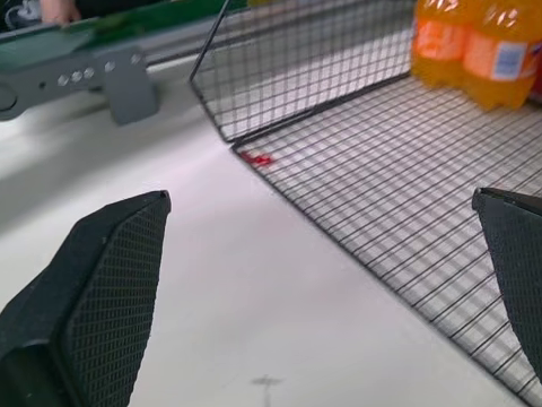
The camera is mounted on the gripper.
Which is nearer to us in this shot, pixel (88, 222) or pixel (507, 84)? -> pixel (88, 222)
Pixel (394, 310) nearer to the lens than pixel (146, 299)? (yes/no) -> No.
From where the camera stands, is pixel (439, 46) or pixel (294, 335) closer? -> pixel (294, 335)
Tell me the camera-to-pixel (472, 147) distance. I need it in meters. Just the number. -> 0.362
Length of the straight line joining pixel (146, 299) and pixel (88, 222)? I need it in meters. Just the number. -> 0.019
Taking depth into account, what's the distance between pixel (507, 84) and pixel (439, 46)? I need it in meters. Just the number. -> 0.071
